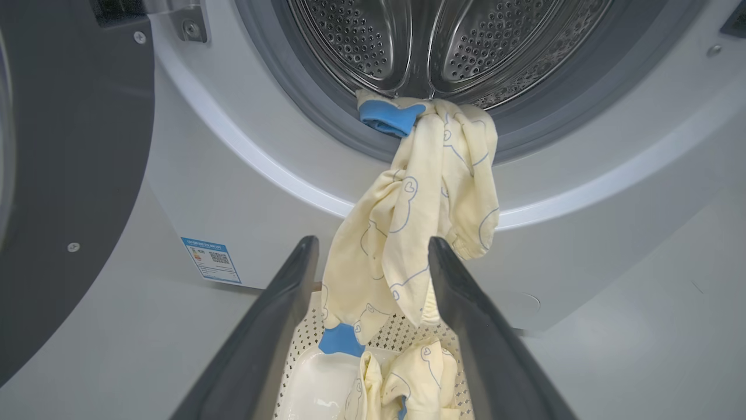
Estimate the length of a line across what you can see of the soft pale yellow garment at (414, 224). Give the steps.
Physical size ~ 14.0 cm
Opposite edges: (350, 212), (492, 239)
Apparent size = sqrt((492 - 350)**2 + (239 - 212)**2) = 145 px
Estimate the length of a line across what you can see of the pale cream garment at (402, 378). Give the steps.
Physical size ~ 13.2 cm
Opposite edges: (355, 378), (455, 378)
Apparent size = 455 - 355 = 100 px
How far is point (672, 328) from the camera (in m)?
0.52
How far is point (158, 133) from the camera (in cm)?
24.9
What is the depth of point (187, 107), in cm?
23.0
